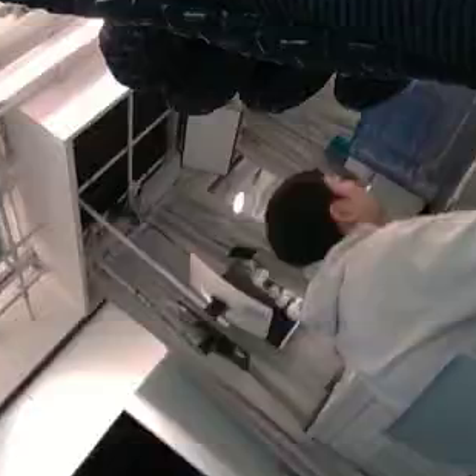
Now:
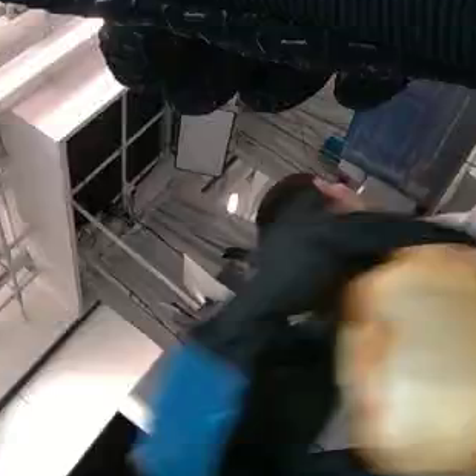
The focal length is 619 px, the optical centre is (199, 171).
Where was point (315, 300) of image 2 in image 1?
moved
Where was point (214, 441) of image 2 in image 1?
moved
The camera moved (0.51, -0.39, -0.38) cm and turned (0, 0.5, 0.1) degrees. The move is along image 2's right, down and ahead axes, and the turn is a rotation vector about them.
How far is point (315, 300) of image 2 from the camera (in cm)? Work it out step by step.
Same point in image 1: it moved, so can't triangulate
Estimated depth ≈ 16.8 cm
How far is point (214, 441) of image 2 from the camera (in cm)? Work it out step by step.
Same point in image 1: it moved, so can't triangulate
Estimated depth ≈ 16.7 cm
